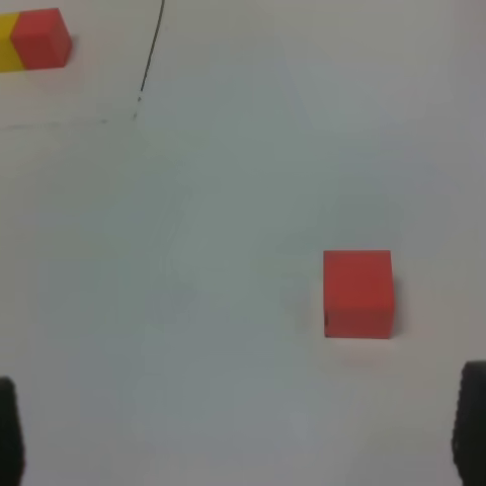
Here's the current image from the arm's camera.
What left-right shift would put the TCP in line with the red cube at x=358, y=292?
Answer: Approximately 8.8 centimeters right.
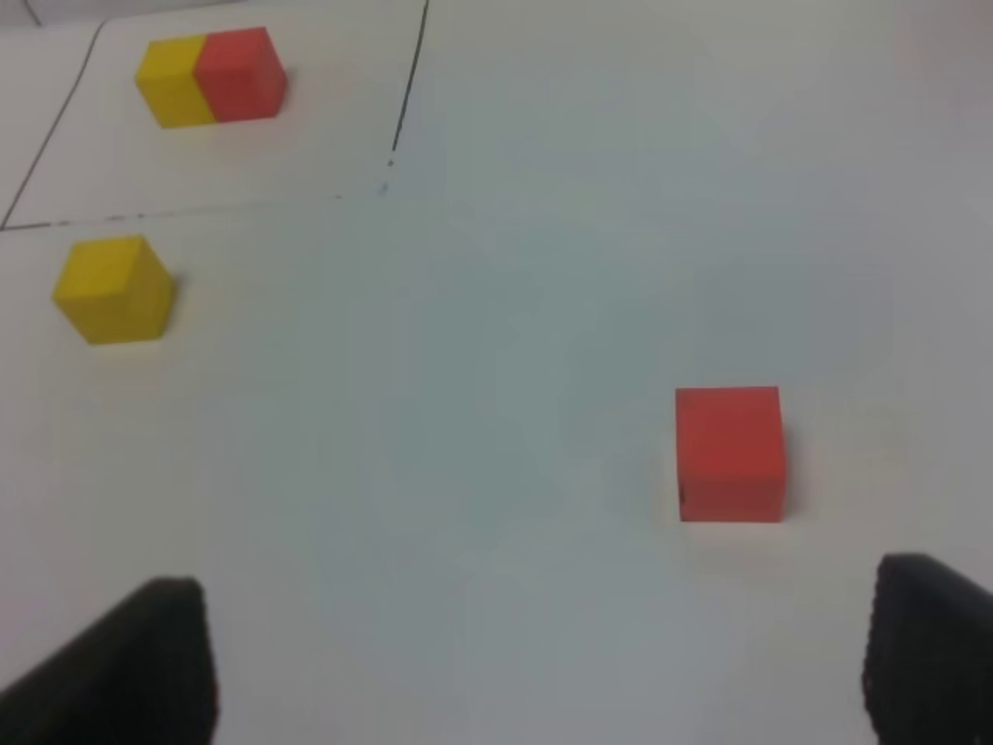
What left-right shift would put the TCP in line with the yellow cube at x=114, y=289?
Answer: Approximately 17.8 centimeters left.
